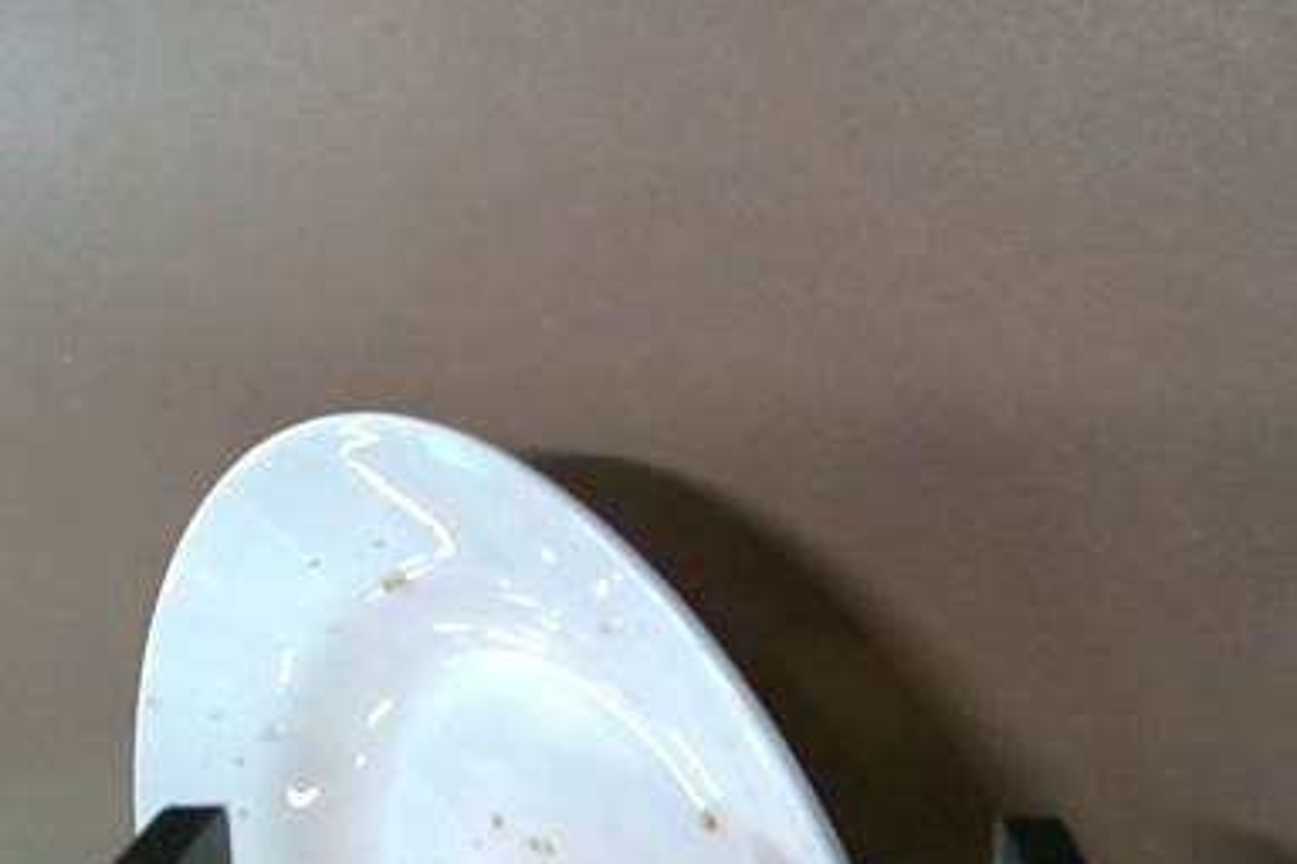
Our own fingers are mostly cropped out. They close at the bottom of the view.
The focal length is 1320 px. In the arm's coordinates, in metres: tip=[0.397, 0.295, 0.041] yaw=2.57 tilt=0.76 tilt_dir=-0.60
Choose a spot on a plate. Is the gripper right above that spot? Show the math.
Plate: pixel (469, 733)
Going straight down, the gripper lands at: (870, 730)
Offset right in the image ≈ -0.089 m
Offset up in the image ≈ -0.020 m
Image right, in the arm's axes = (cos(yaw), sin(yaw)) = (cos(2.57), sin(2.57)) = (-0.841, 0.541)
Image up, in the arm's axes = (-sin(yaw), cos(yaw)) = (-0.541, -0.841)
Move = offset right × image right + offset up × image up = -0.089 × (-0.841, 0.541) + (-0.020) × (-0.541, -0.841) = (0.086, -0.031) m
New position = tip + move = (0.397, 0.295) + (0.086, -0.031) = (0.483, 0.264) m
Distance to move = √(0.086² + (-0.031)²) = 0.091 m
Lined up (within 0.02 m)? 0.091 ≥ 0.02, so no
